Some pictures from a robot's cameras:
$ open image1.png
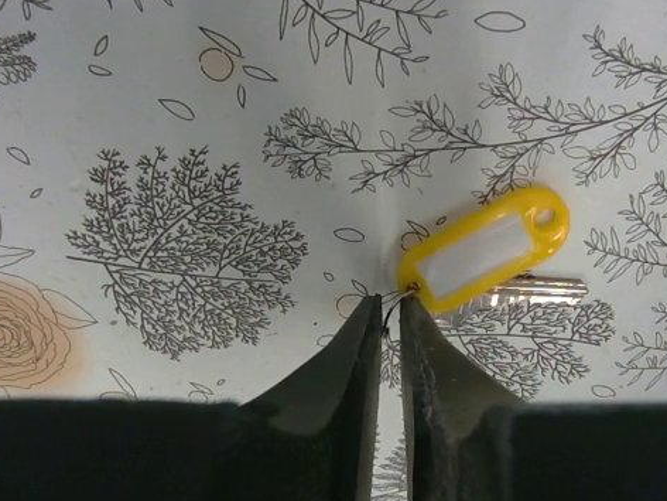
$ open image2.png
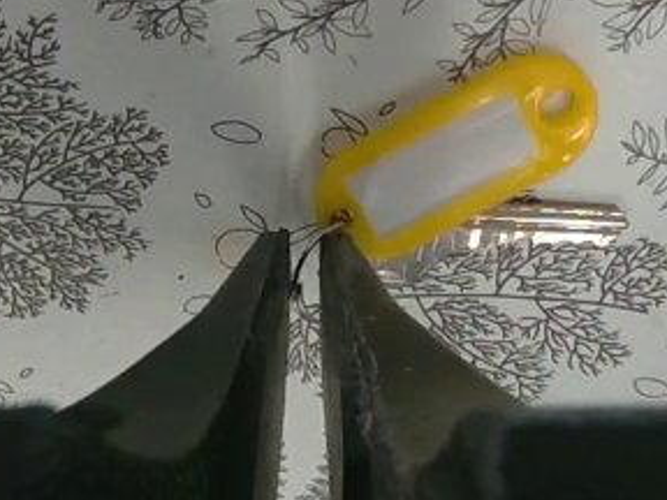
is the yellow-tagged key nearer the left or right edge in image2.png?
Right.
